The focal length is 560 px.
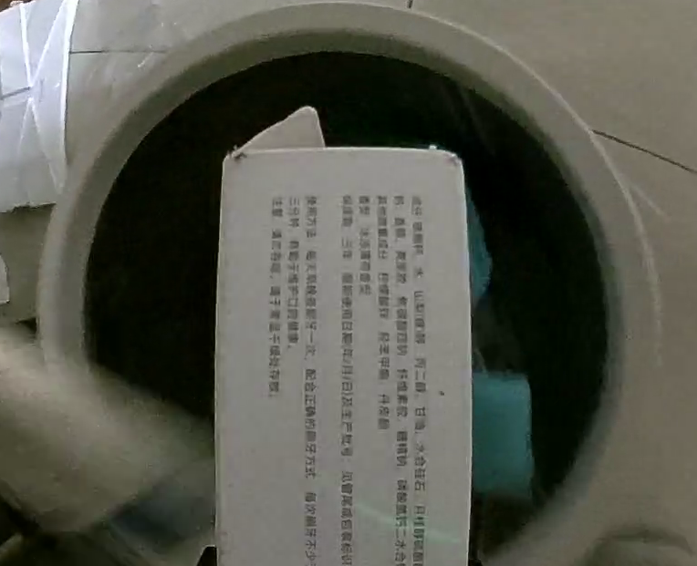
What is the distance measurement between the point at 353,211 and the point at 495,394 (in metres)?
0.08

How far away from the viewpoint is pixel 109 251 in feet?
0.79

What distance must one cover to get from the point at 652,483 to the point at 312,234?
1.334ft

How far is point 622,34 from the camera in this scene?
0.36 m

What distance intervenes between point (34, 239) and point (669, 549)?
0.71m

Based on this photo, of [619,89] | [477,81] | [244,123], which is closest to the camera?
[477,81]

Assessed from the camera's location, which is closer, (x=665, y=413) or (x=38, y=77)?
(x=665, y=413)

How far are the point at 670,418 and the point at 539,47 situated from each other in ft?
0.98

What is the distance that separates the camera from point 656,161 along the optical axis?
36.7cm

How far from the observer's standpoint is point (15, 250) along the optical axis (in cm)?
59.1

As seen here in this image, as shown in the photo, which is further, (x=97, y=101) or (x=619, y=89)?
(x=97, y=101)

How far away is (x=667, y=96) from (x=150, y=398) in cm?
40.2

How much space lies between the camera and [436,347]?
4.03 inches

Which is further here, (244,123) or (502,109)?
(244,123)

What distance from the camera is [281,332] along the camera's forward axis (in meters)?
0.10

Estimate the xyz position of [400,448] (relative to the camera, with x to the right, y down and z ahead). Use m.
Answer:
(0.009, 0.030, 0.098)

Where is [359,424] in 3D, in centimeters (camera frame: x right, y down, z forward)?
(0.2, 2.5, 9.9)

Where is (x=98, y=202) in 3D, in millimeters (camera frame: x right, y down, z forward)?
(-106, -39, 225)

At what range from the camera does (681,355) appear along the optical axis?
14.59 inches

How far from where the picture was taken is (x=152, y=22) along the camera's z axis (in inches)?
19.48

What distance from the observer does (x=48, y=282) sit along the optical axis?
0.732 feet

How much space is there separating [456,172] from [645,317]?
0.256ft

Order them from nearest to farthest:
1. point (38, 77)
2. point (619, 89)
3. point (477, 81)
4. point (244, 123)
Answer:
point (477, 81), point (244, 123), point (619, 89), point (38, 77)
